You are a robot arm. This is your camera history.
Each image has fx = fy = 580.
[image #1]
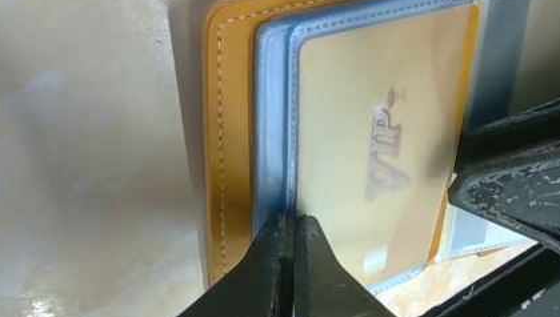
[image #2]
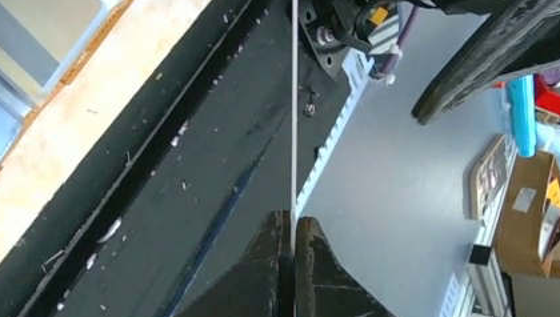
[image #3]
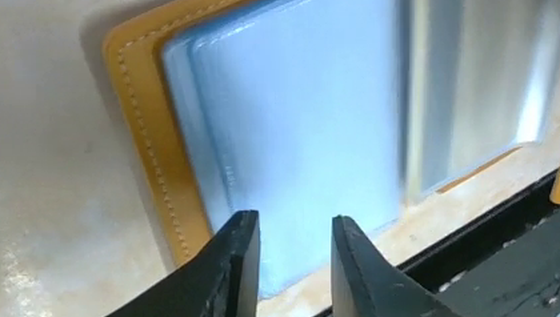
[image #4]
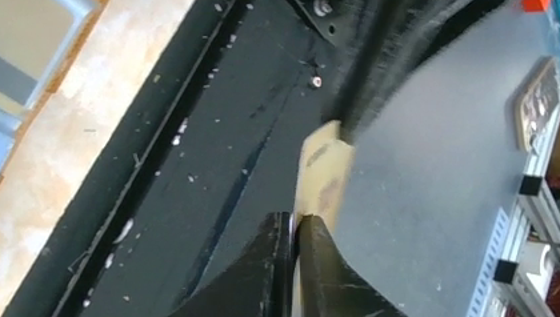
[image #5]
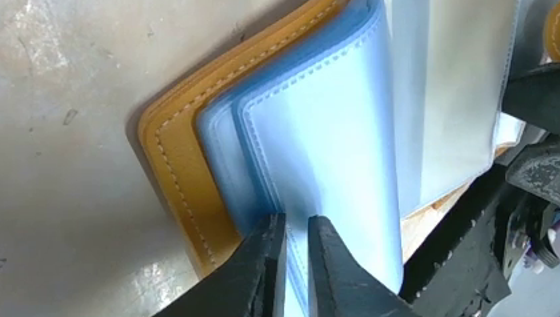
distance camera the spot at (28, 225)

approx. 4.1 in

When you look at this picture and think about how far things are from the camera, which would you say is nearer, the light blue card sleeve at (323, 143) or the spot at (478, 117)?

the light blue card sleeve at (323, 143)

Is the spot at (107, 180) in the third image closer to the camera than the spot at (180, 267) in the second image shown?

yes

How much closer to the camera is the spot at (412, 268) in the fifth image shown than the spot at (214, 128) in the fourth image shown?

3.0 in

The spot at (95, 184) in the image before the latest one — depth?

approx. 11.9 in

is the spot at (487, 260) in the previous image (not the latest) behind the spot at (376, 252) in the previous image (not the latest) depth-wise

yes

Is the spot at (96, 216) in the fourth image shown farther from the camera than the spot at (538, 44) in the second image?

yes

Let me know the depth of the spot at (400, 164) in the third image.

approx. 7.3 in

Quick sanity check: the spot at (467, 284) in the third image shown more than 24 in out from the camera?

no

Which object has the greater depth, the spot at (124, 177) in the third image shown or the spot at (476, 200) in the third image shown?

the spot at (476, 200) in the third image shown

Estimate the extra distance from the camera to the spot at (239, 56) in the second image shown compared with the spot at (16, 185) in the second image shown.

approx. 4.3 in

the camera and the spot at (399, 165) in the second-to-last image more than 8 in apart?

yes

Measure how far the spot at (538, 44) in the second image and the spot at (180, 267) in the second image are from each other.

approx. 8.8 in

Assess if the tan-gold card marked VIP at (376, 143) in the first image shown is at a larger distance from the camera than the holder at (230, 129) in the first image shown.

yes

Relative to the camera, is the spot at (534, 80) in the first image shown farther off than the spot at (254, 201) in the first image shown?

yes

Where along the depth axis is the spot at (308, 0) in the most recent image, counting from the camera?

approx. 5.3 in

